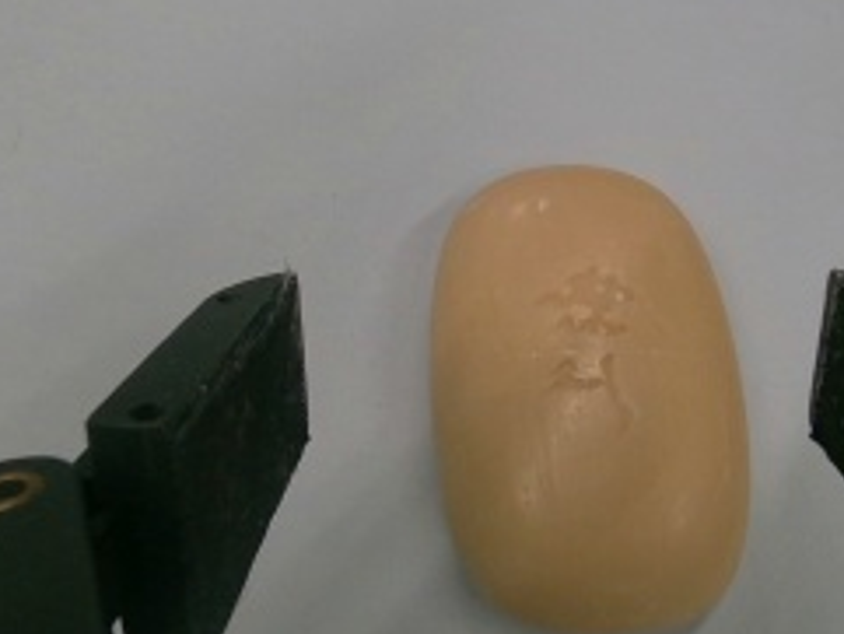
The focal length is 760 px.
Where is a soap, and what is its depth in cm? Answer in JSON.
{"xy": [590, 397], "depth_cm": 12.9}
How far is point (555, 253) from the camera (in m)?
0.143
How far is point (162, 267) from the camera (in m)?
0.167
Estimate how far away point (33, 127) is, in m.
0.184
